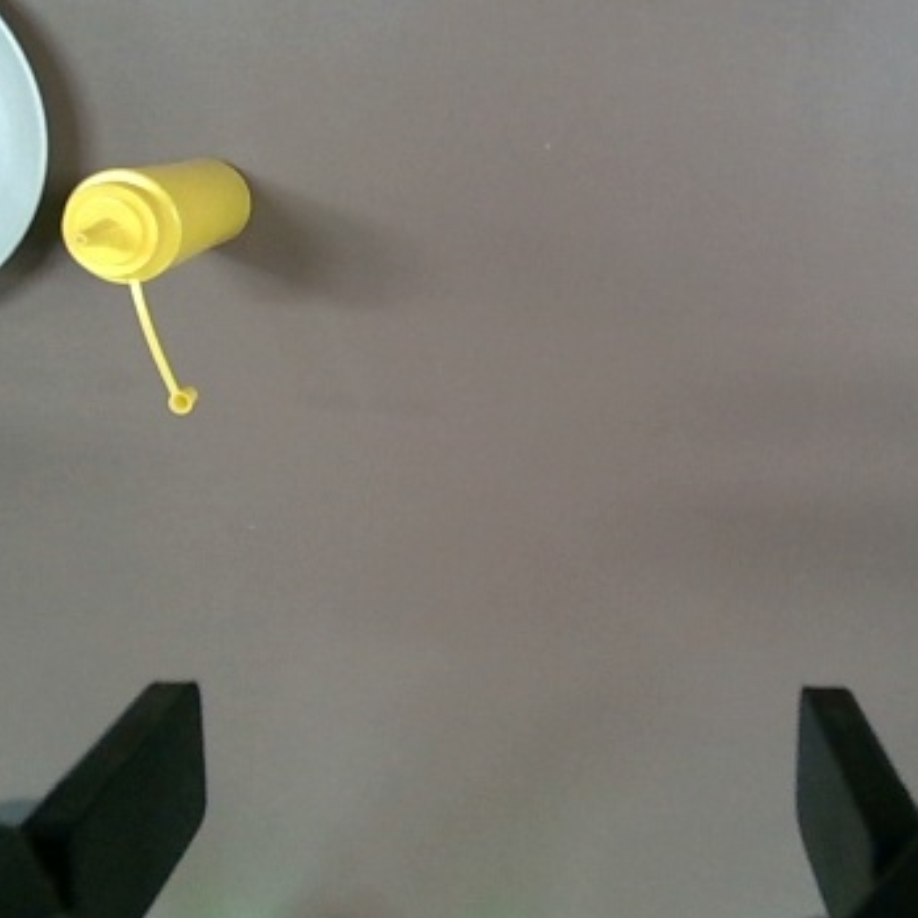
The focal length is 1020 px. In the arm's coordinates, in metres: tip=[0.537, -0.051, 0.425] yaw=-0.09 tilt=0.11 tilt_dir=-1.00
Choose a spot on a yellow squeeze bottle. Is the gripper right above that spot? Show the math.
Yellow squeeze bottle: pixel (135, 224)
Where the gripper would land: (501, 298)
Gap right in the picture ≈ -0.147 m
Gap up in the picture ≈ 0.059 m
Picture right, in the arm's axes = (cos(yaw), sin(yaw)) = (cos(-0.09), sin(-0.09)) = (0.996, -0.090)
Picture up, in the arm's axes = (-sin(yaw), cos(yaw)) = (0.090, 0.996)
Move = gap right × picture right + gap up × picture up = -0.147 × (0.996, -0.090) + 0.059 × (0.090, 0.996) = (-0.141, 0.072) m
Target = tip + move = (0.537, -0.051) + (-0.141, 0.072) = (0.396, 0.021) m
Length of the move = √((-0.141)² + 0.072²) = 0.158 m
Lined up (within 0.02 m)? 0.158 ≥ 0.02, so no
